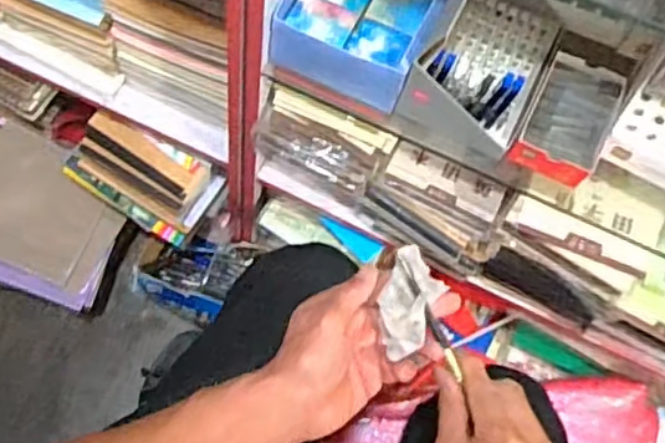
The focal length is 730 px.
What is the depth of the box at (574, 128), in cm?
69.0
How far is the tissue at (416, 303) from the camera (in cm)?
58.3
